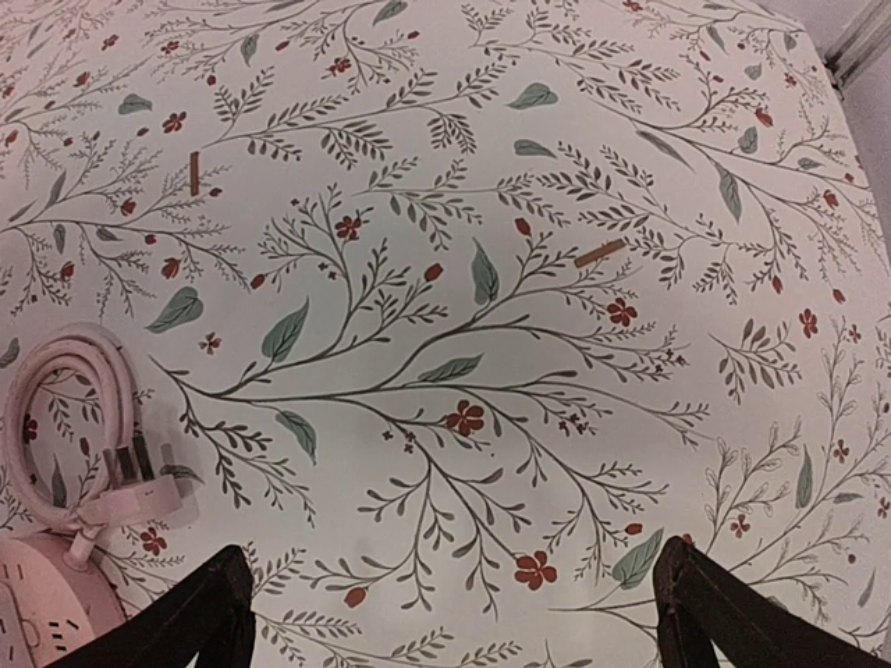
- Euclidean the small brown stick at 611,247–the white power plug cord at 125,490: 251 mm
